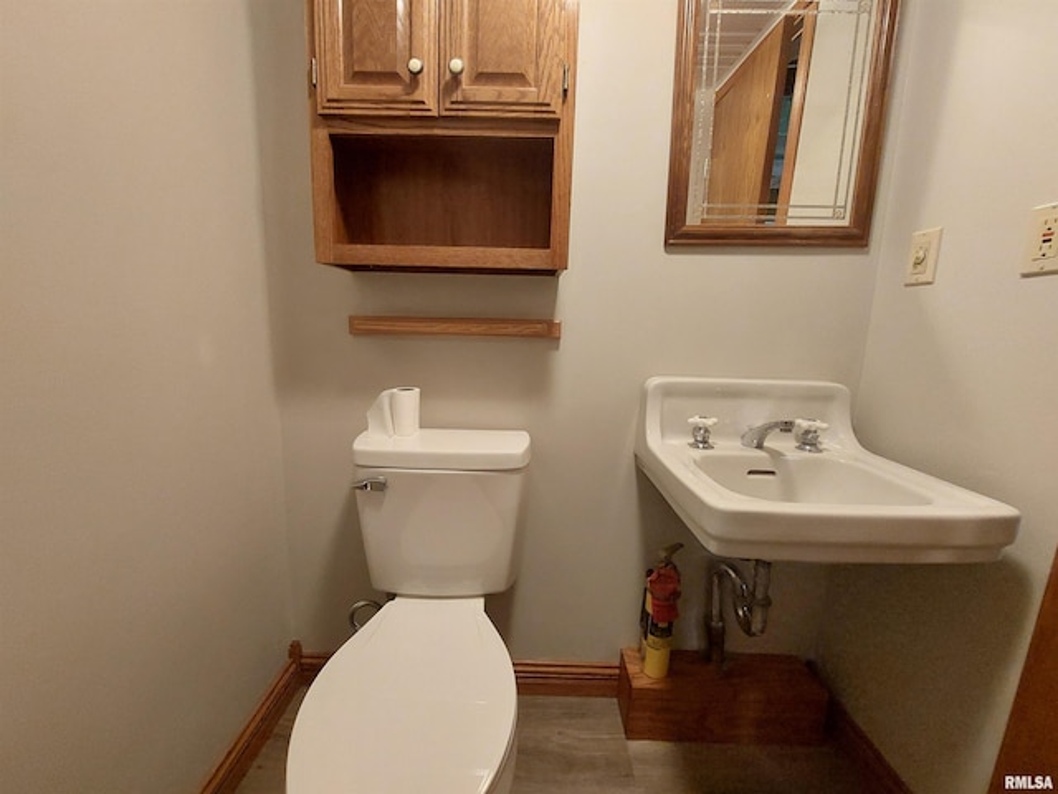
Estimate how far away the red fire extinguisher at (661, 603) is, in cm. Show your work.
Endpoints: (670, 544), (653, 680)
Real size ≈ 35.2 cm
Size in the image = sqrt((670 - 653)^2 + (680 - 544)^2) = 137 px
Focal length ≈ 460 px
Distance from the camera = focal length * real size / size in the image = 460 * 35.2 / 137 = 118.2 cm
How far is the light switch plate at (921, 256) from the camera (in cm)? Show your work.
Endpoints: (928, 229), (919, 286)
Real size ≈ 12.2 cm
Size in the image = sqrt((928 - 919)^2 + (286 - 229)^2) = 58 px
Distance from the camera = focal length * real size / size in the image = 460 * 12.2 / 58 = 96.8 cm
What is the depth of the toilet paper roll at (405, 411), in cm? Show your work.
Endpoints: (405, 386), (405, 436)
Real size ≈ 11.7 cm
Size in the image = 436 - 386 = 50 px
Distance from the camera = focal length * real size / size in the image = 460 * 11.7 / 50 = 107.6 cm
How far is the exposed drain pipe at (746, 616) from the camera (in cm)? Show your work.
Endpoints: (725, 558), (721, 666)
Real size ≈ 26.2 cm
Size in the image = sqrt((725 - 721)^2 + (666 - 558)^2) = 108 px
Distance from the camera = focal length * real size / size in the image = 460 * 26.2 / 108 = 111.6 cm
